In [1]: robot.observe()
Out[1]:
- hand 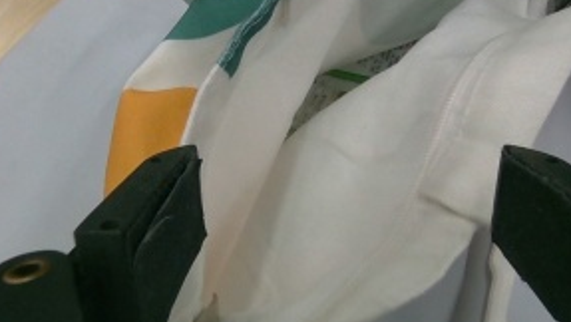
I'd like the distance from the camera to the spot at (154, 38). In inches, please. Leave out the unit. 12.1
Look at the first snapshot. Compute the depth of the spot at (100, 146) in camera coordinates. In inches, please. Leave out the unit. 10.7
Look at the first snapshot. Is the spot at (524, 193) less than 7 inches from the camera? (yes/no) yes
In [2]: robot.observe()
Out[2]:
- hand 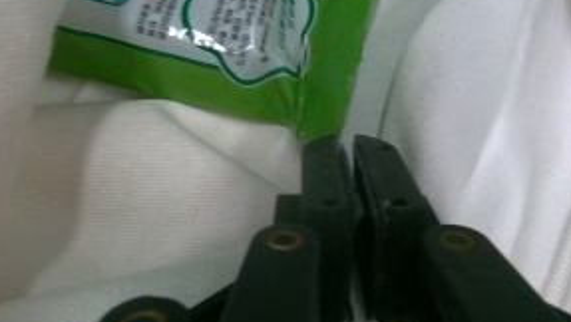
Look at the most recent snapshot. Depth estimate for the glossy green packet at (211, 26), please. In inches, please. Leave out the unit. 4.3
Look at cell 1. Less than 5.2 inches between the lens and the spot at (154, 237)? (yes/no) yes
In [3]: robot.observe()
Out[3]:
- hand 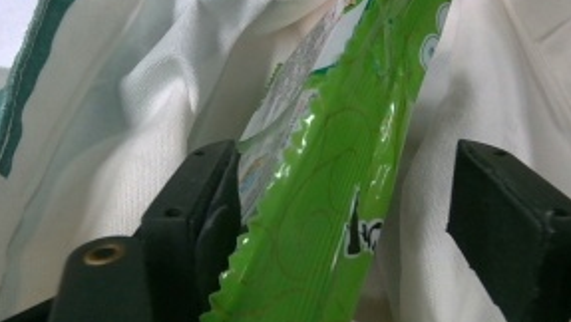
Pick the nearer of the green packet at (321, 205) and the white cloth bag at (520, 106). green packet
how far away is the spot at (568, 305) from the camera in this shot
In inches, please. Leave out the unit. 2.6
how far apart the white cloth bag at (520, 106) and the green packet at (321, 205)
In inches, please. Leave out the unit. 5.5
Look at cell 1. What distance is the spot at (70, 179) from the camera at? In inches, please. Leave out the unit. 10.3
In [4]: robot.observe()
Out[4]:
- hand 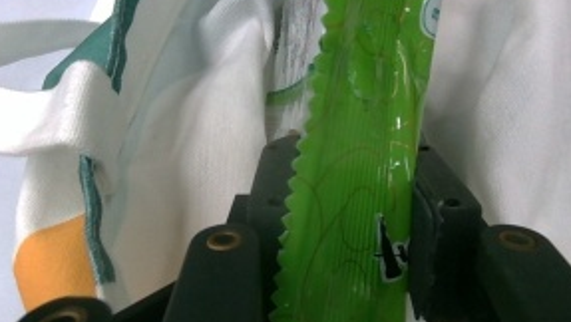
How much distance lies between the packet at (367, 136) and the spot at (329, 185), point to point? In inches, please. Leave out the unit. 0.5
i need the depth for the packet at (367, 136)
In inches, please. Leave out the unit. 3.1
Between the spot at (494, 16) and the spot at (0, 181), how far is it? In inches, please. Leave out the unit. 10.8
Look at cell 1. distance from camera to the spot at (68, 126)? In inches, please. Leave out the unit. 10.9
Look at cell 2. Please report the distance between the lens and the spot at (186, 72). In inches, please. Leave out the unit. 4.5
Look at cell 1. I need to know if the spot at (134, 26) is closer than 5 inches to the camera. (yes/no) no
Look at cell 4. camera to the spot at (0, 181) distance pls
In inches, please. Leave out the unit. 9.7
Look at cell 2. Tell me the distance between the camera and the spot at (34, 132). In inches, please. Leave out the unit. 4.4
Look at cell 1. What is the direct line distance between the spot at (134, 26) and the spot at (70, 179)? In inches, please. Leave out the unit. 4.8
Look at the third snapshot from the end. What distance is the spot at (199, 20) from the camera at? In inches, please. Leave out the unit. 4.3
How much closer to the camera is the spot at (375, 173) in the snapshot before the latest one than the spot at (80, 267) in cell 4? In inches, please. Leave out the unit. 2.8
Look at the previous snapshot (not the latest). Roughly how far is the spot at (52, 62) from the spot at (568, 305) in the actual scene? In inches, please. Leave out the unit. 5.9
